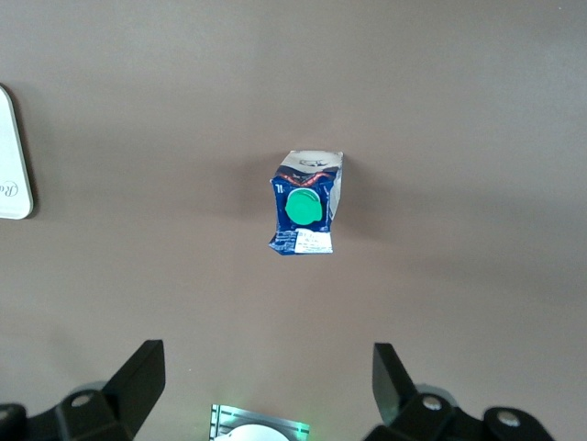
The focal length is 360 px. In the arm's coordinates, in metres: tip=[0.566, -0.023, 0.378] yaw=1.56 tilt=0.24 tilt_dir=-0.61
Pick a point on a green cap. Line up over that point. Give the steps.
Green cap: at (303, 207)
Going straight down, the gripper lands at: (308, 225)
Gap right in the picture ≈ -0.005 m
Gap up in the picture ≈ 0.019 m
Picture right, in the arm's axes = (cos(yaw), sin(yaw)) = (cos(1.56), sin(1.56)) = (0.011, 1.000)
Picture up, in the arm's axes = (-sin(yaw), cos(yaw)) = (-1.000, 0.011)
Move = gap right * picture right + gap up * picture up = -0.005 * (0.011, 1.000) + 0.019 * (-1.000, 0.011) = (-0.019, -0.005) m
Target = tip + move = (0.566, -0.023) + (-0.019, -0.005) = (0.547, -0.028) m
Distance to move = sqrt((-0.019)^2 + (-0.005)^2) = 0.01965 m
Lined up to begin with (within 0.02 m)? 0.01965 < 0.02, so yes
